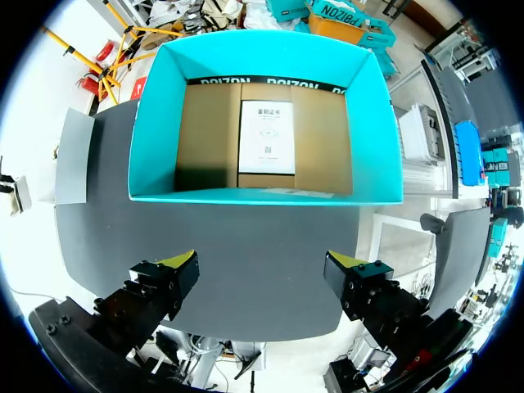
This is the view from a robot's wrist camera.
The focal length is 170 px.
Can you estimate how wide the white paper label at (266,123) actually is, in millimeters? The true width of the white paper label at (266,123) is 112 mm.
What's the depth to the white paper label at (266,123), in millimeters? The image puts the white paper label at (266,123) at a depth of 347 mm.
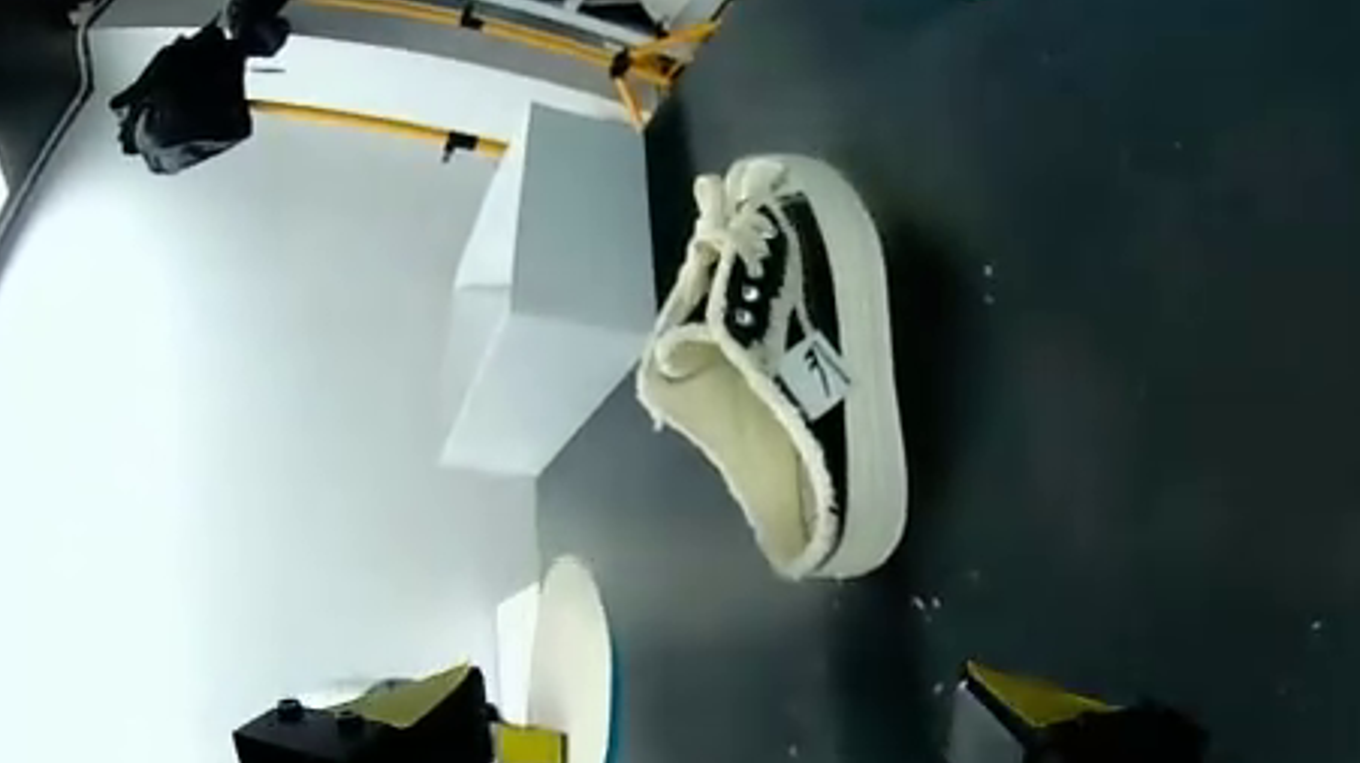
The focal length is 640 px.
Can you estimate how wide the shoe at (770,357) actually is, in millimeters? The true width of the shoe at (770,357) is 137 mm.
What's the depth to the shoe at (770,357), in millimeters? The image puts the shoe at (770,357) at a depth of 291 mm.
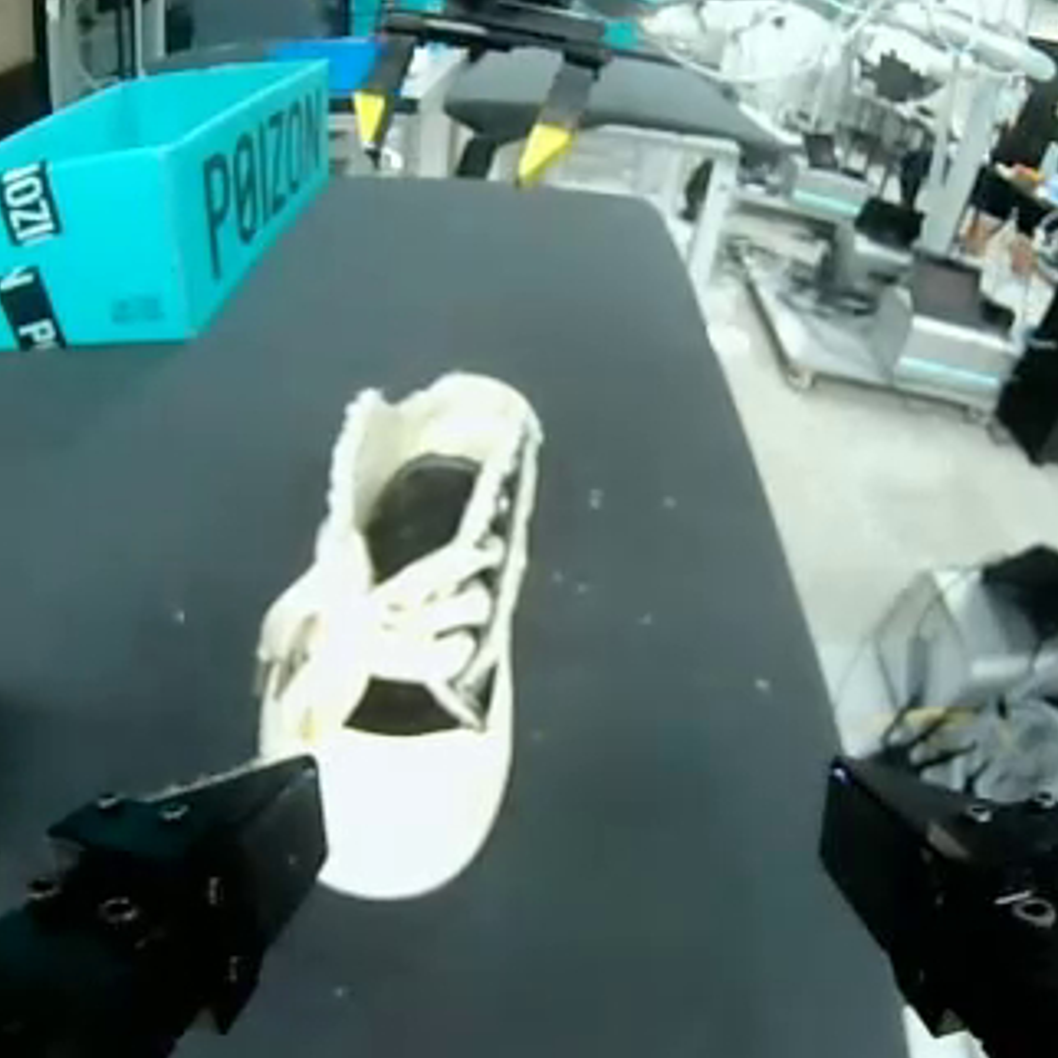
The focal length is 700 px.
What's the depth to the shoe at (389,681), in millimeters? The image puts the shoe at (389,681) at a depth of 230 mm.
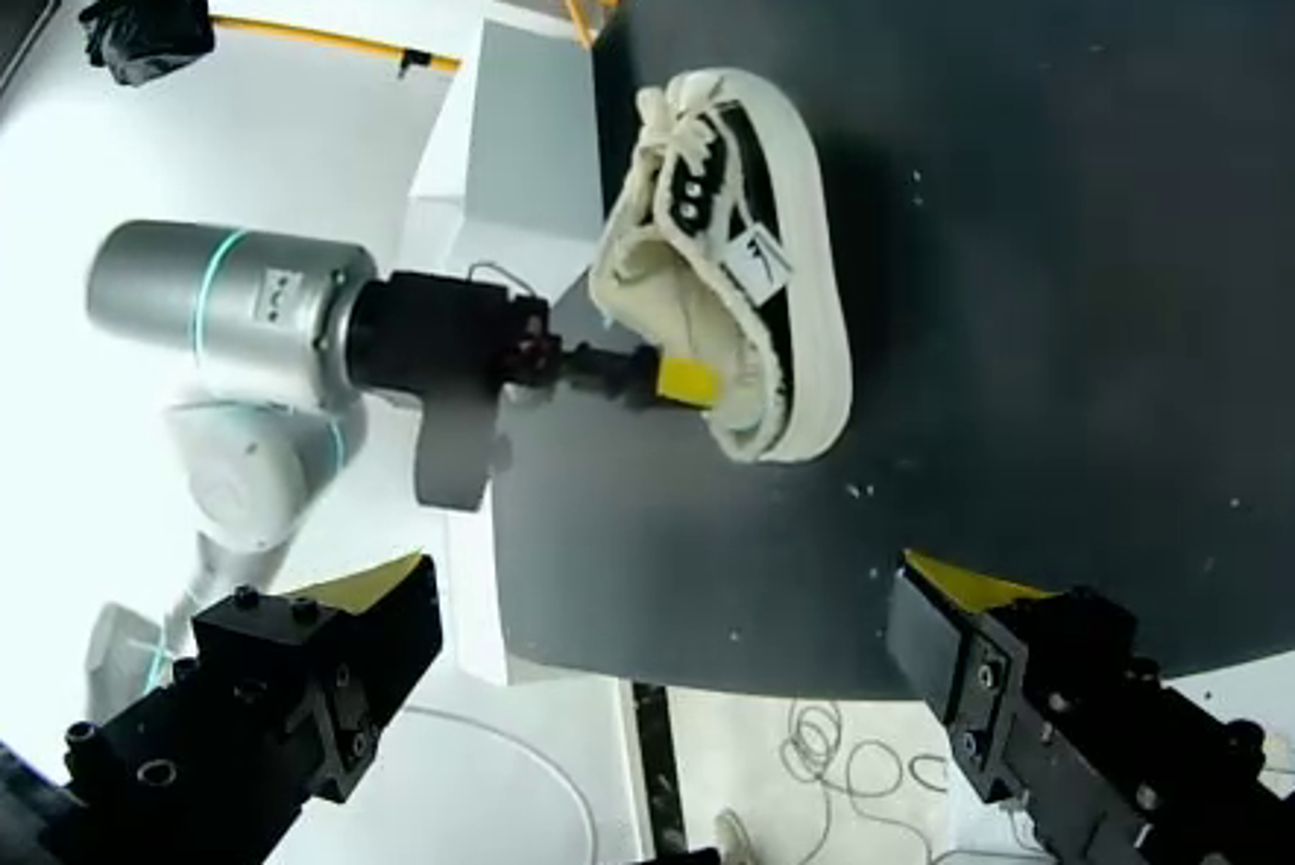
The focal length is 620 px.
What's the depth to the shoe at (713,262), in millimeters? The image puts the shoe at (713,262) at a depth of 298 mm.
